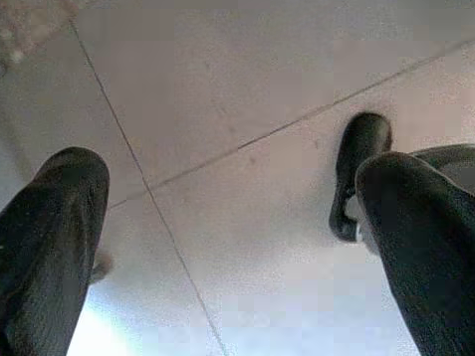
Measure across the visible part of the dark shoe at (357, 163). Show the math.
Real size: about 18.5 cm
Edges: (333, 231), (376, 114)
Apparent size = sqrt((376 - 333)^2 + (231 - 114)^2) = 125 px
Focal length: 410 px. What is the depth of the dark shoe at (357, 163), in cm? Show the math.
Distance = focal length * real size / apparent size = 410 * 18.5 / 125 = 60.7 cm
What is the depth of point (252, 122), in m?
0.628
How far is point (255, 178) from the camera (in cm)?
63.7
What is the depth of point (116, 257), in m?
0.689
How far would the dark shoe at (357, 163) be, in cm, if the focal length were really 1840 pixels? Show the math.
Distance = focal length * real size / apparent size = 1840 * 18.5 / 125 = 272.3 cm
